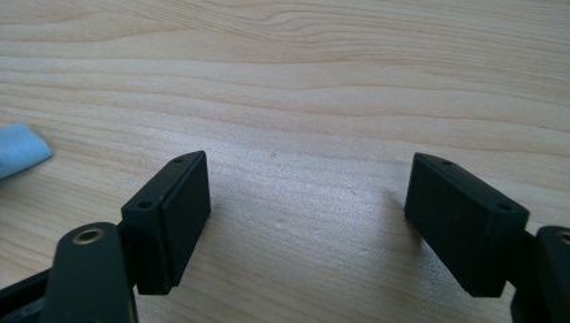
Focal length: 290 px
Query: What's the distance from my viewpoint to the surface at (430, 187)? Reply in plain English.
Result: Seen from the camera, the surface at (430, 187) lies at a depth of 8.0 centimeters.
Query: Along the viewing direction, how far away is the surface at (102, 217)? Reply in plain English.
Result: In this image, the depth of the surface at (102, 217) is roughly 10.1 centimeters.
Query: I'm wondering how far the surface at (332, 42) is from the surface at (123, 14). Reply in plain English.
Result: The surface at (123, 14) and the surface at (332, 42) sit about 11.2 centimeters from each other.
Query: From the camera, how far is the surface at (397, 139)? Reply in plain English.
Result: The depth of the surface at (397, 139) is 11.8 centimeters.
